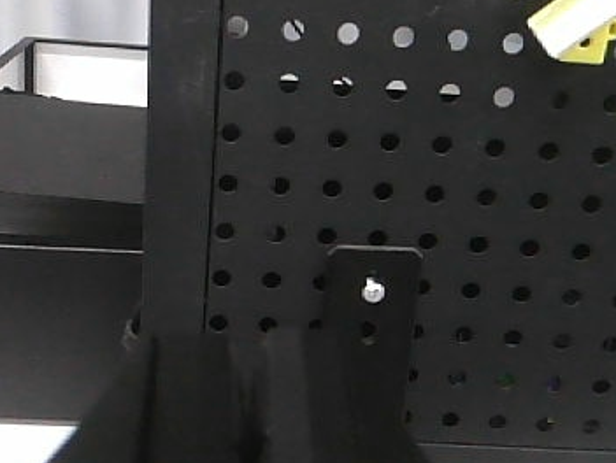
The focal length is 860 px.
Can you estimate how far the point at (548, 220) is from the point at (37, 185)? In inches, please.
6.8 inches
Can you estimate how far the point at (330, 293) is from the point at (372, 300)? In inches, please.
0.5 inches
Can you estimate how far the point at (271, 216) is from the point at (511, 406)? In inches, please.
4.1 inches
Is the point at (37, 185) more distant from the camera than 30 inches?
no
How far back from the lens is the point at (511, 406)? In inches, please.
11.7 inches
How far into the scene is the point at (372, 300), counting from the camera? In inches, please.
10.8 inches
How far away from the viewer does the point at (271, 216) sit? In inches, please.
10.4 inches
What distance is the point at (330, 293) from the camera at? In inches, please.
10.7 inches
